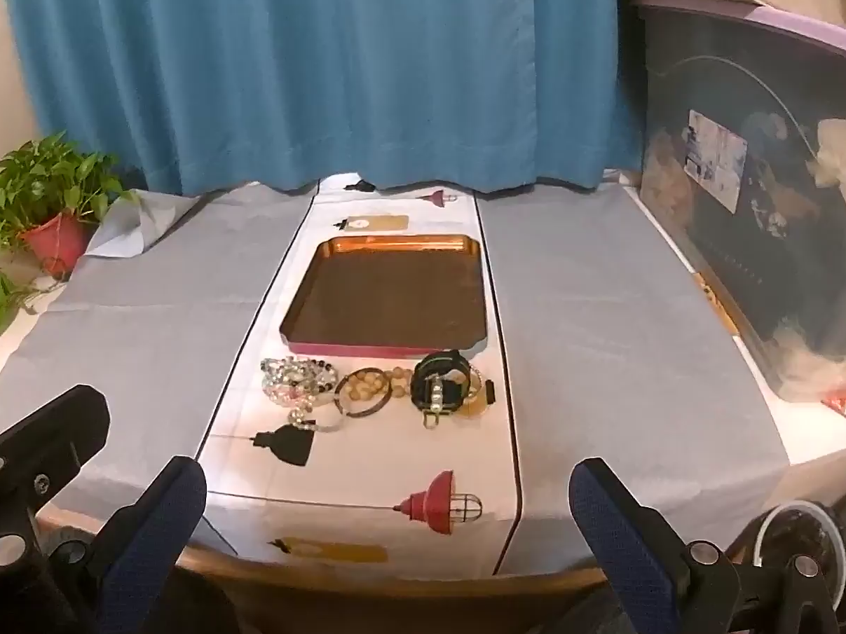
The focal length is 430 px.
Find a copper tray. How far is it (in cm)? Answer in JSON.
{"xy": [385, 297], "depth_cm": 58.5}
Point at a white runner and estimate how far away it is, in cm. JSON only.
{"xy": [357, 476], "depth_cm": 38.7}
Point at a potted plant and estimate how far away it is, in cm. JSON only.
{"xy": [41, 209], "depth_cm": 63.3}
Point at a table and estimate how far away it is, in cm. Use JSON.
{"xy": [595, 349], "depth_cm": 47.4}
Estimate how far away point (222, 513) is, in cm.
38.8
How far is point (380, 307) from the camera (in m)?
0.571
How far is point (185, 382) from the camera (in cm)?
49.3
